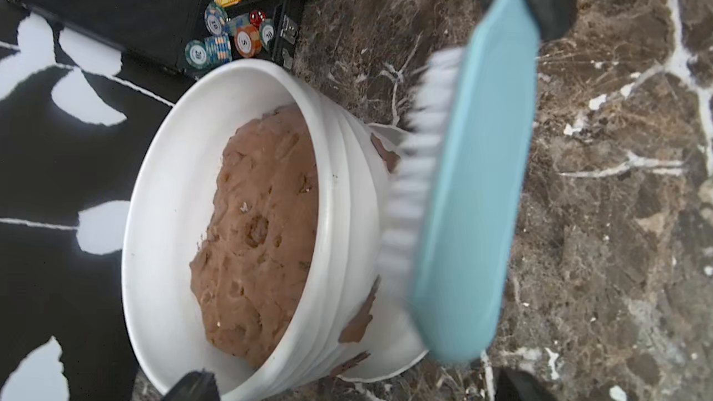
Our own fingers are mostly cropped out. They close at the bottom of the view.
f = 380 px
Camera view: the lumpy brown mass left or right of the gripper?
left
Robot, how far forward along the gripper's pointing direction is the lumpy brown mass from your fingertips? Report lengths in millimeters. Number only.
158
